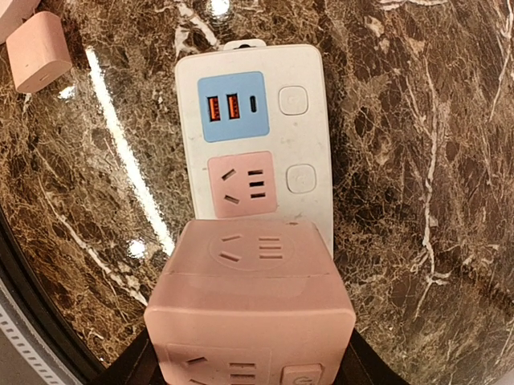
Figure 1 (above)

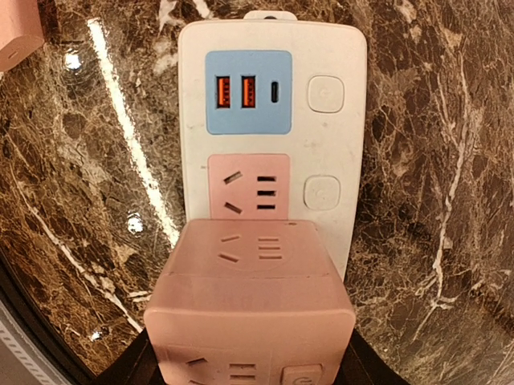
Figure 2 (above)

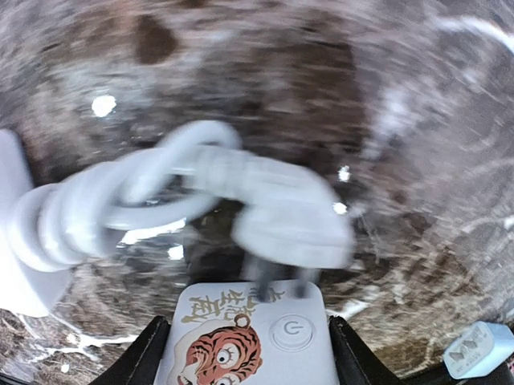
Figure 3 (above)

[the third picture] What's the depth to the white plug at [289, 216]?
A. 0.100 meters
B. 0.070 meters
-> B
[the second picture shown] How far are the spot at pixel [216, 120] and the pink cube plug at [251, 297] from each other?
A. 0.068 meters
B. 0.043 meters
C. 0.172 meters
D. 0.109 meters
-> A
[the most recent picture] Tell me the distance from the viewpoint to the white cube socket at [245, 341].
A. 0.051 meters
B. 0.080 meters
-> B
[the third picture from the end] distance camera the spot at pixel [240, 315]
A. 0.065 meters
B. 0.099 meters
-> A
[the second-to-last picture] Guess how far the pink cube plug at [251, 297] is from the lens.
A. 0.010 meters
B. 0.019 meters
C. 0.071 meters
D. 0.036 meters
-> C
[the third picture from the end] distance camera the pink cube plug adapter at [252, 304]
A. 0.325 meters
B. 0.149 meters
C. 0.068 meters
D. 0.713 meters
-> C
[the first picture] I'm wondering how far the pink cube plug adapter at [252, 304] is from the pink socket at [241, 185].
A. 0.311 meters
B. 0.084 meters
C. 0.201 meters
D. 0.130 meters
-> B
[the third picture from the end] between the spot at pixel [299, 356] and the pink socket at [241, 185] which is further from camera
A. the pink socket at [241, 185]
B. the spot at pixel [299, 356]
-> A
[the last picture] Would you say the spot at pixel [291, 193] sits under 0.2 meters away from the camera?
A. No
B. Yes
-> B
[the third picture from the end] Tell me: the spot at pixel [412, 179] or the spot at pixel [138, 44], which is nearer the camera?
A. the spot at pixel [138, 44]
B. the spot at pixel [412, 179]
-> A
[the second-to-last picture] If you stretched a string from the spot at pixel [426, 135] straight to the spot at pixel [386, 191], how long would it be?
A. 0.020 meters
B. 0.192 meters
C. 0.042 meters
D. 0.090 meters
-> C
